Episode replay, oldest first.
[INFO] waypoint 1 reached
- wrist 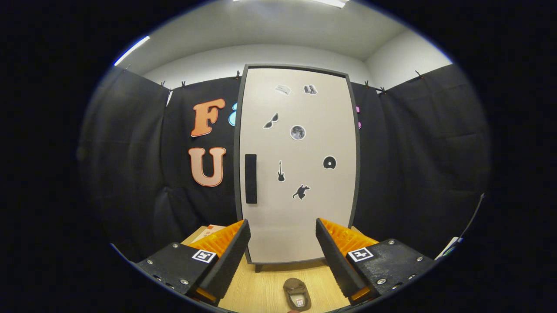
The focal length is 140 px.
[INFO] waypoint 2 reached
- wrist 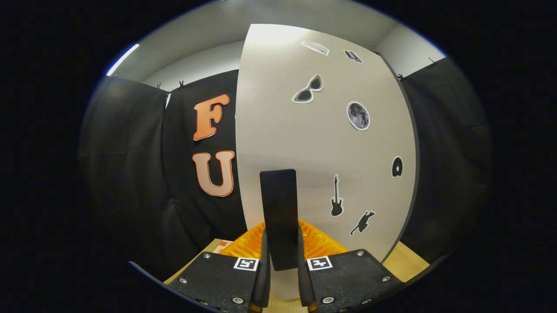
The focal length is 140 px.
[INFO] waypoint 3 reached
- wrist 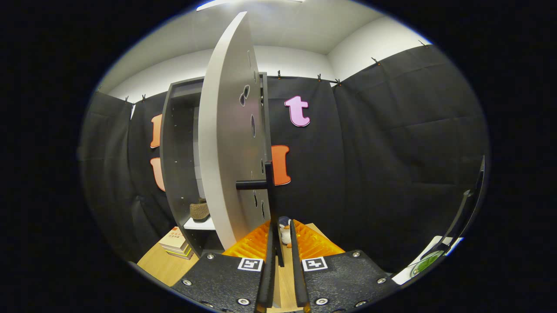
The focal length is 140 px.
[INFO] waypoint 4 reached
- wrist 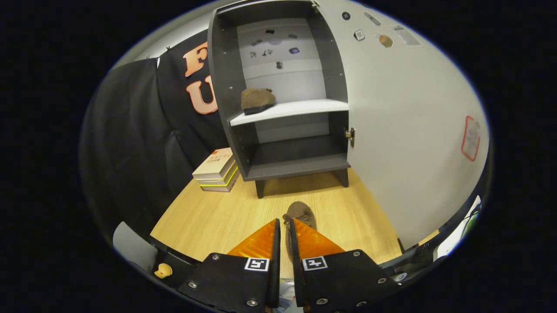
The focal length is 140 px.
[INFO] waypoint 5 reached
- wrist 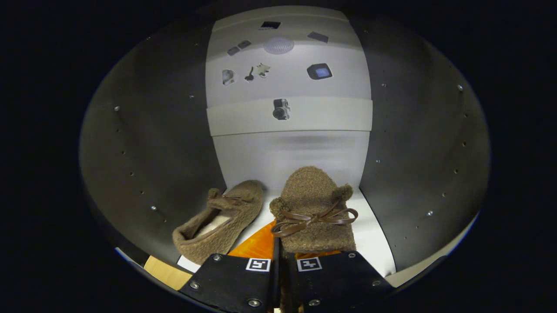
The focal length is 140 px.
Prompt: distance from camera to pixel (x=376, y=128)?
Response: About 22.4 centimetres

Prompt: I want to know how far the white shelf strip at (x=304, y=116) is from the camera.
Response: About 25.5 centimetres

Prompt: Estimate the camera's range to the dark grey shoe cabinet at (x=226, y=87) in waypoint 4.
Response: About 32.6 centimetres

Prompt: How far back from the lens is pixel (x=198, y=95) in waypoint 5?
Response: About 22.2 centimetres

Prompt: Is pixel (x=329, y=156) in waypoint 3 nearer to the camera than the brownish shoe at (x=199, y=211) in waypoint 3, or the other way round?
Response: The brownish shoe at (x=199, y=211) in waypoint 3

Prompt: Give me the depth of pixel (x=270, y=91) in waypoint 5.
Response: About 24.1 centimetres

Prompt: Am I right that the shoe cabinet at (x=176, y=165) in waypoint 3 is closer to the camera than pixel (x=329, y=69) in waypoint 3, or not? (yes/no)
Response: Yes

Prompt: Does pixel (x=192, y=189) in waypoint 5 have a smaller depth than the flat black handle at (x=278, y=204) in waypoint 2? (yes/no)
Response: No

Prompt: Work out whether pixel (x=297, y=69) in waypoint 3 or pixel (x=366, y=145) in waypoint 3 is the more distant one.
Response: Pixel (x=297, y=69) in waypoint 3

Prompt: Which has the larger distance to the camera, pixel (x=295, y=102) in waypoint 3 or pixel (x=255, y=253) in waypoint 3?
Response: Pixel (x=295, y=102) in waypoint 3

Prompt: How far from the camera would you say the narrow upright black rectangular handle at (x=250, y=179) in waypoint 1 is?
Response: About 35.3 centimetres

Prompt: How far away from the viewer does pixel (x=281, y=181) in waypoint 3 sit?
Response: About 90.6 centimetres

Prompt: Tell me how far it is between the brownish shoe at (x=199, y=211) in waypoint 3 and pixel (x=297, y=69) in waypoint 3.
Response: About 131.0 centimetres

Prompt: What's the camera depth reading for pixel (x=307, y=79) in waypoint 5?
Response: About 22.3 centimetres

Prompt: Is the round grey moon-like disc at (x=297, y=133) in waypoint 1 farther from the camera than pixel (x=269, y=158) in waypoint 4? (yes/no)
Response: No

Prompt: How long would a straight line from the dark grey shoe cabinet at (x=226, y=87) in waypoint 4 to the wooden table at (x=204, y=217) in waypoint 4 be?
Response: About 50.8 centimetres

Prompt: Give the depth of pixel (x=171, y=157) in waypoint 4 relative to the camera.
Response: About 81.1 centimetres

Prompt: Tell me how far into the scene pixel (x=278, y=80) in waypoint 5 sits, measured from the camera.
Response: About 23.0 centimetres

